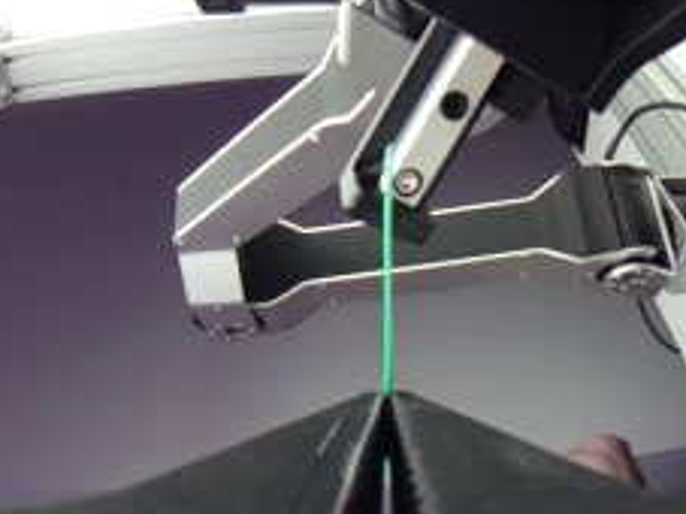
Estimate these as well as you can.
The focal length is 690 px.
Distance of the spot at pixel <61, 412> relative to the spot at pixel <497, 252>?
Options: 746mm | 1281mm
1281mm
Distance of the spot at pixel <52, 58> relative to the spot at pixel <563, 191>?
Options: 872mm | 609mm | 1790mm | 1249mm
609mm
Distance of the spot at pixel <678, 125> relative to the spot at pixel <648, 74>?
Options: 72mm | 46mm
72mm
